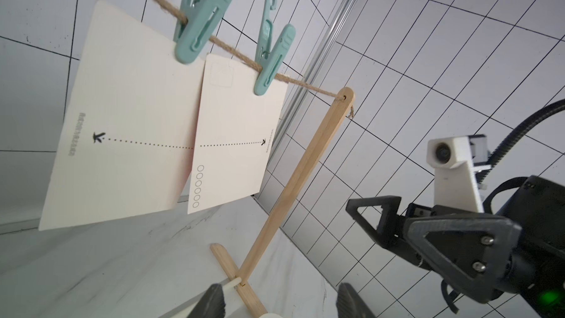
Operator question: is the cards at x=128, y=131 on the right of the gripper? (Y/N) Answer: N
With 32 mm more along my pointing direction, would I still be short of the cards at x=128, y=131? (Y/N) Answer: Y
